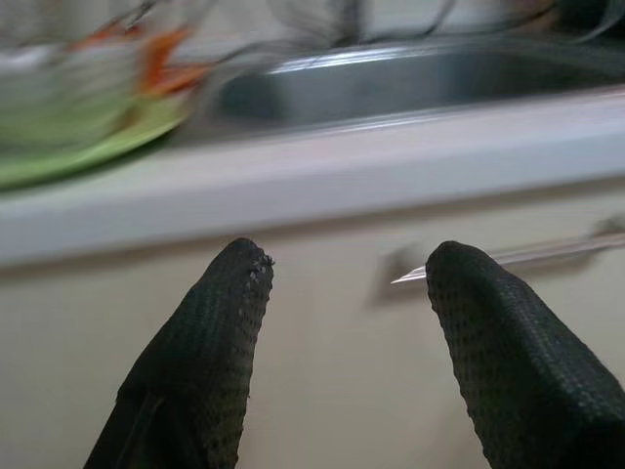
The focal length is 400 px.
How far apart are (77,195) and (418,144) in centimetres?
22.3

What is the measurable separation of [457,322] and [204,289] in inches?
2.10

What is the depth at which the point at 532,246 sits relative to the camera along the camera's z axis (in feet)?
1.02

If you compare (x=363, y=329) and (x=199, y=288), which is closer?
(x=199, y=288)

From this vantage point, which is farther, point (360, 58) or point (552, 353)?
point (360, 58)

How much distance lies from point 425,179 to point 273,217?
101 millimetres

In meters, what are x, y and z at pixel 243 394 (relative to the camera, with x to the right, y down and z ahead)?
(-0.013, 0.030, 0.074)

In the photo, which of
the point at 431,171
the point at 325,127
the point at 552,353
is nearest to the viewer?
the point at 552,353

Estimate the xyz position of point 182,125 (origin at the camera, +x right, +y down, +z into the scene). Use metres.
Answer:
(-0.119, -0.099, 0.360)

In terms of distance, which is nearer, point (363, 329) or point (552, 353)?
point (552, 353)

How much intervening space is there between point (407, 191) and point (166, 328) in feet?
0.70

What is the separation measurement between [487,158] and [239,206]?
0.530 feet

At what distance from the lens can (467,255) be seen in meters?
0.09

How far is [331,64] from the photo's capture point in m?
0.65

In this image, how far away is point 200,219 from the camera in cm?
25.1

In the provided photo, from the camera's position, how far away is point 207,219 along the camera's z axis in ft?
0.83

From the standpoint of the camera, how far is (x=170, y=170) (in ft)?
0.89

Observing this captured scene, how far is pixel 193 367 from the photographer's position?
0.06m

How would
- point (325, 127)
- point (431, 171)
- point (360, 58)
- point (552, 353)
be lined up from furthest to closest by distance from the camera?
point (360, 58) → point (325, 127) → point (431, 171) → point (552, 353)

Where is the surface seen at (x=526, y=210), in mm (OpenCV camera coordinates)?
(158, -17, 289)

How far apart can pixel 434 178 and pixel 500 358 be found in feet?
0.66

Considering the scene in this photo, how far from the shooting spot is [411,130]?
28.7 cm

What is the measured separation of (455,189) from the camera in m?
0.26
